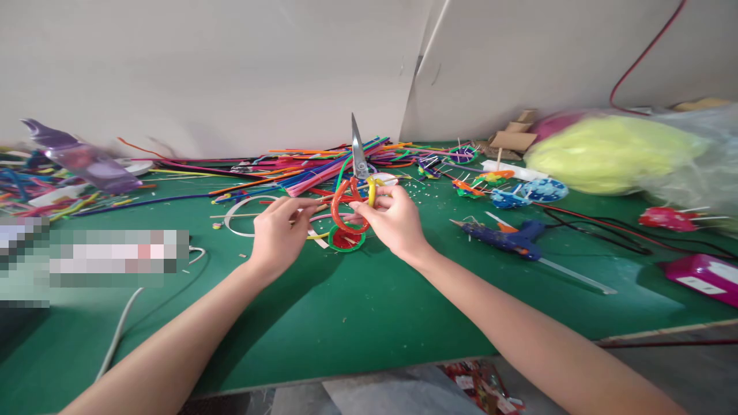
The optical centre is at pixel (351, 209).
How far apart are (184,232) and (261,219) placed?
0.22m

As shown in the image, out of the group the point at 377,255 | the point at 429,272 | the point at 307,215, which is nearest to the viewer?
the point at 429,272

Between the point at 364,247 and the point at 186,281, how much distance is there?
10.24 inches

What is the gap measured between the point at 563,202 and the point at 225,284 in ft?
2.29

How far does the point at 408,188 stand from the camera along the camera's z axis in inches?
16.65

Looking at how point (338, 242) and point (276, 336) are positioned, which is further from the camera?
point (338, 242)

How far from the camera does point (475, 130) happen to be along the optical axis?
559mm

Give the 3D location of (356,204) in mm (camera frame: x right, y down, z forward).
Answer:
(7, -9, 247)

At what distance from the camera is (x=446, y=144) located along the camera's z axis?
0.68 meters

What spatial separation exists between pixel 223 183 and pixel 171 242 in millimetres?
199

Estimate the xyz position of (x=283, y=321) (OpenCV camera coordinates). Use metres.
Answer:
(-0.078, 0.170, 0.214)

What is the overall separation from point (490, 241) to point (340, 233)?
23.5 centimetres

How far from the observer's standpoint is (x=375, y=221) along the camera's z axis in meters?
0.22

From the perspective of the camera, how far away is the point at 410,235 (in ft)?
0.67

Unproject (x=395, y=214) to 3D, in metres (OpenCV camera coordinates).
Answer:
(0.050, 0.007, 0.213)

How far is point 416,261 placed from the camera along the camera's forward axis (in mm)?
197

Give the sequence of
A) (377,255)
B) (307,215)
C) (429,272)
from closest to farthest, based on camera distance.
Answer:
(429,272)
(307,215)
(377,255)

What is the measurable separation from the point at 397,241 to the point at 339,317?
0.449 feet

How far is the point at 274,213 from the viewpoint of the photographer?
8.32 inches

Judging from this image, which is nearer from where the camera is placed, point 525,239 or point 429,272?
point 429,272

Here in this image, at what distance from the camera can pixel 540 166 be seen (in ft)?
1.39

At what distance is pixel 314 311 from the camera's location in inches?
8.76

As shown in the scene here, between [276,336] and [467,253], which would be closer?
[276,336]
